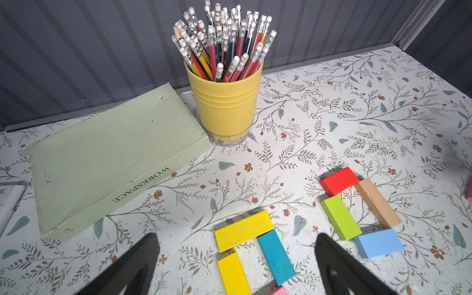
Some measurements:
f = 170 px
Measured from the fingertips in the gripper frame, the light blue block near [381, 243] lies 0.218 m to the right, 0.144 m down and 0.097 m forward.
To line up with the red block near [345, 178], the gripper must shift right.
The lateral correction needed for the pale green book near [99, 162] is to the left.
The top yellow block near [254, 225] lies ahead of the gripper tips, along the gripper axis, by 0.117 m.
The red block near [345, 178] lies ahead of the gripper tips, along the gripper axis, by 0.179 m.
